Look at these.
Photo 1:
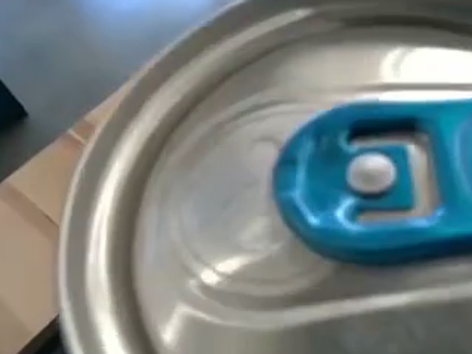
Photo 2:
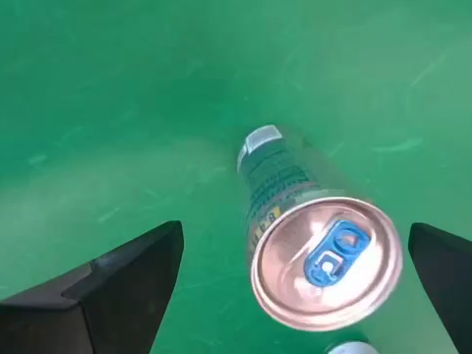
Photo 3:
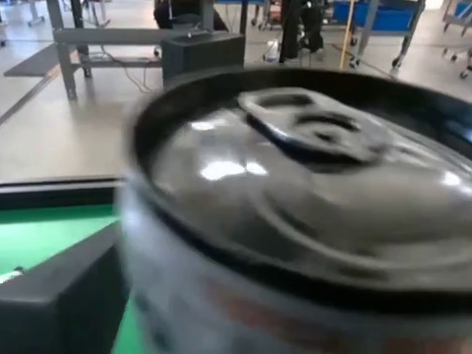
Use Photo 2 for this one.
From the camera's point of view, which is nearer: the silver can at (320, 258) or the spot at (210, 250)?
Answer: silver can at (320, 258)
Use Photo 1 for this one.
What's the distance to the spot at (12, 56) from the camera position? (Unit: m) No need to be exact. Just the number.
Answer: 2.0
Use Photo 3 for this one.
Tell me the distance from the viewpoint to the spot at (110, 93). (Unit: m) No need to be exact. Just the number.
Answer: 2.7
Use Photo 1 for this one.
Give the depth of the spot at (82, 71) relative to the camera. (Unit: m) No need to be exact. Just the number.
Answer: 1.8
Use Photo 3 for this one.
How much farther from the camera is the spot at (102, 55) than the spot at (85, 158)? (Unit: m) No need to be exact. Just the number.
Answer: 1.0
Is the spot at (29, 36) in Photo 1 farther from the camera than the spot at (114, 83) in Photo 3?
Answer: No
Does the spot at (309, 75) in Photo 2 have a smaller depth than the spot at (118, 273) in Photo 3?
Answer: No
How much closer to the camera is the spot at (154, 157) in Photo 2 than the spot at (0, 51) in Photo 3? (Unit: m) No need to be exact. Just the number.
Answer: 3.3
